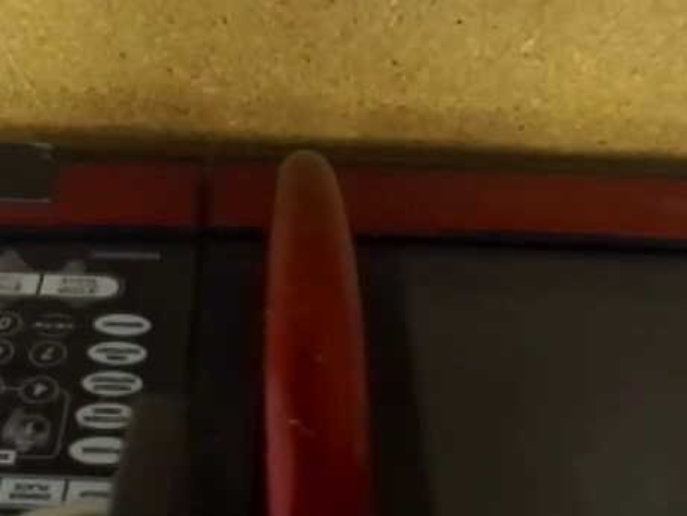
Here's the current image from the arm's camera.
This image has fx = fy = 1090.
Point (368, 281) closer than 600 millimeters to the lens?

Yes

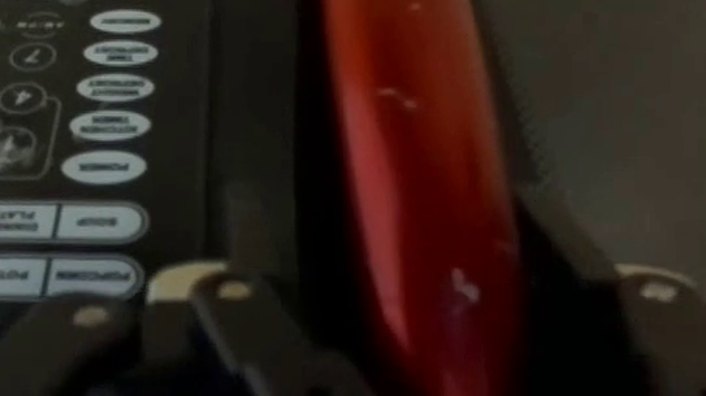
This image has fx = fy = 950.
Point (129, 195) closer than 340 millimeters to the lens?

Yes

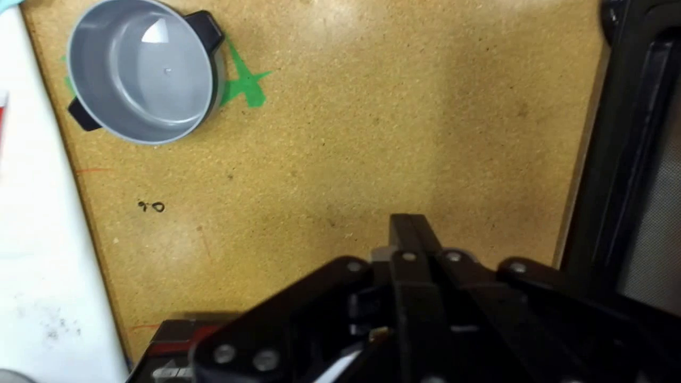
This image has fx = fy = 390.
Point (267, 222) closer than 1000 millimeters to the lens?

Yes

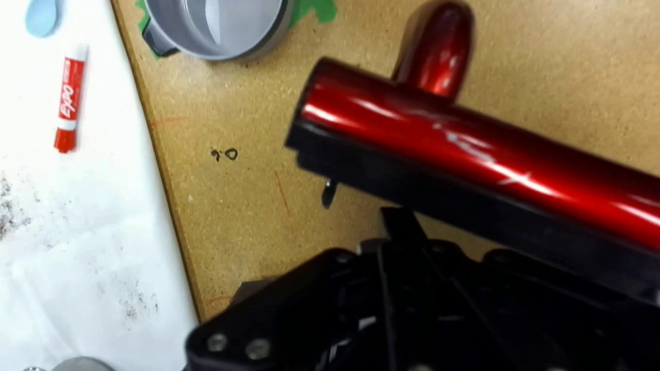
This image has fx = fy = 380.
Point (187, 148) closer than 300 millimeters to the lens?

No

